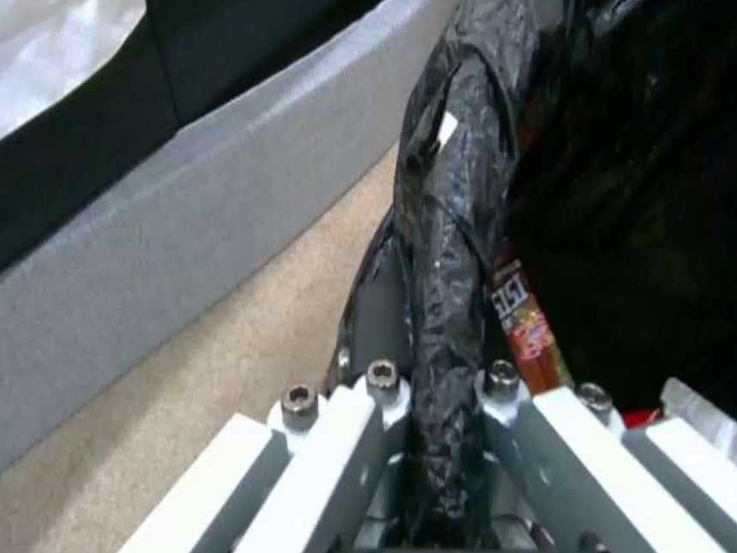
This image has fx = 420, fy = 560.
| farther of the point at 46,231 and the point at 157,156 | The point at 157,156 |
| the point at 387,81 depth value | 66.3 centimetres |
| d(the point at 1,324, the point at 387,81) | 53.1 centimetres |
